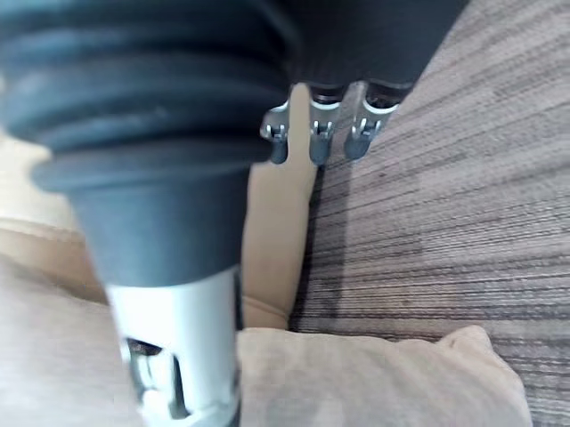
pixel (292, 411) or pixel (188, 28) nearer camera: Pixel (188, 28).
camera depth of pixel (161, 367): 6.1 cm.
pixel (378, 54) depth value: 6.9 cm.
